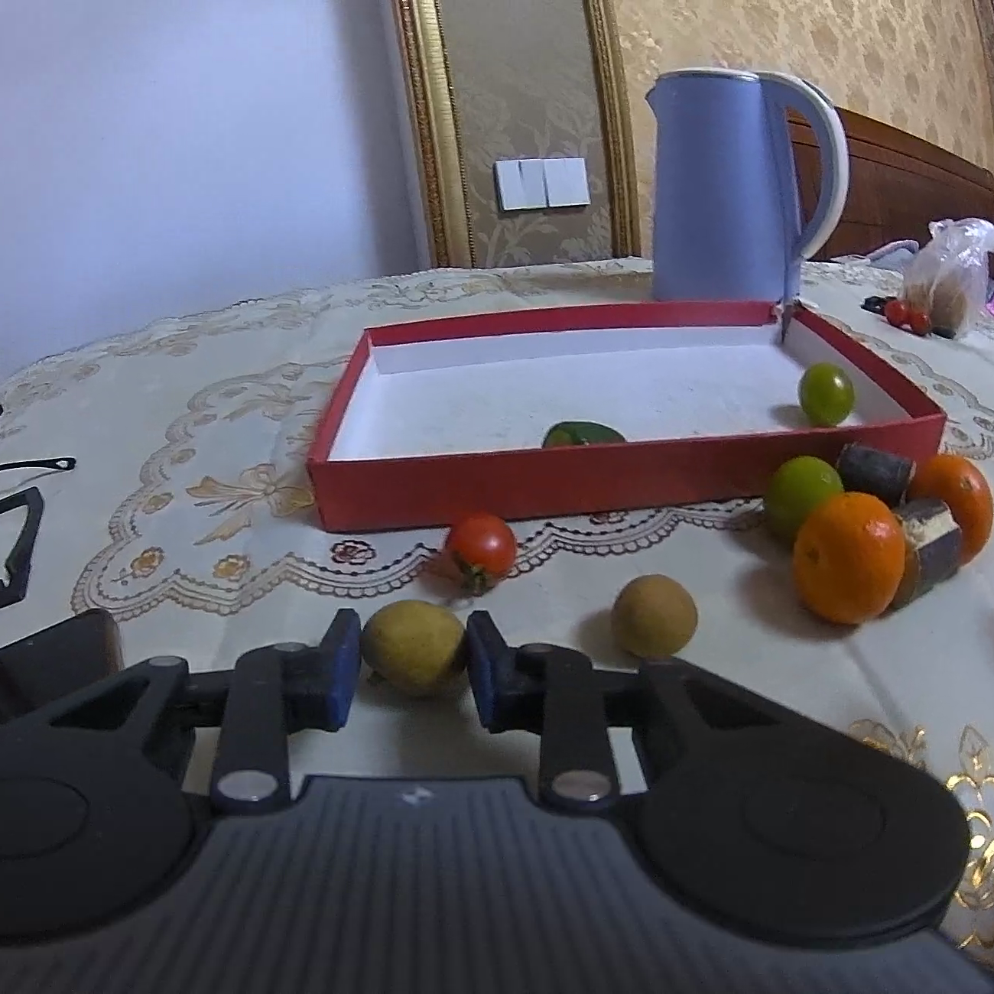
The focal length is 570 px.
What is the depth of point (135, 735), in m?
0.07
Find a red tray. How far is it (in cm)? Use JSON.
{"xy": [585, 485], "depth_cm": 21.8}
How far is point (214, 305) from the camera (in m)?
0.94
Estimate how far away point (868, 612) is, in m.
0.14
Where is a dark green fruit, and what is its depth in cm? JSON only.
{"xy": [580, 433], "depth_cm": 22.3}
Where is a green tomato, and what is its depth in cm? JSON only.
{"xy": [825, 392], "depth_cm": 24.5}
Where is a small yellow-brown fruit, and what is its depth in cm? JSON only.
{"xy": [413, 647], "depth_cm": 14.2}
